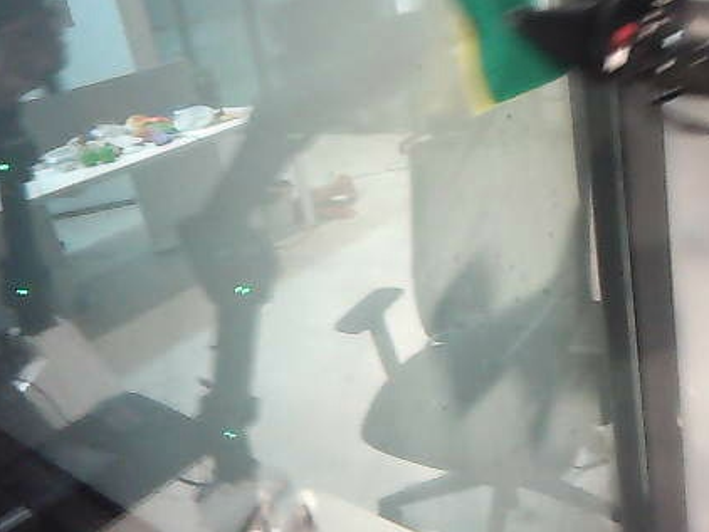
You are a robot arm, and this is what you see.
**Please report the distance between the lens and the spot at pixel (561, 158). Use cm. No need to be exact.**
roughly 76 cm

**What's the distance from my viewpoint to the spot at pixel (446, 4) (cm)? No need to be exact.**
roughly 49 cm

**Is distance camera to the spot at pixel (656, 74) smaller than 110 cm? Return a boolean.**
true

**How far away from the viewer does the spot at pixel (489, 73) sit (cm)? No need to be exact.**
roughly 50 cm

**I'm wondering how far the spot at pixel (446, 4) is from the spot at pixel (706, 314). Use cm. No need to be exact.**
roughly 53 cm

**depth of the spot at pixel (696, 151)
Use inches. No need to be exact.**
roughly 30 in

